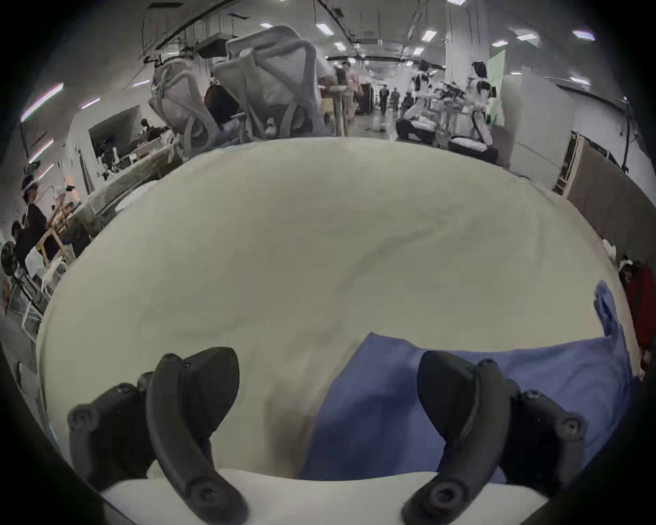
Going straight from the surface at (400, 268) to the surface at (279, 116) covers 0.982 metres.
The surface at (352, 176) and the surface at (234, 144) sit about 1.201 metres from each other.
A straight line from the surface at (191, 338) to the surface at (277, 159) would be 0.492 metres long.
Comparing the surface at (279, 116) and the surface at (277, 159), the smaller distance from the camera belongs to the surface at (277, 159).
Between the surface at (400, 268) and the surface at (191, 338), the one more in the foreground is the surface at (191, 338).
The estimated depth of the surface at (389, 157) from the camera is 0.460 metres.
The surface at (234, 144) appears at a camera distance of 1.084 metres.
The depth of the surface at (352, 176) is 0.358 metres.
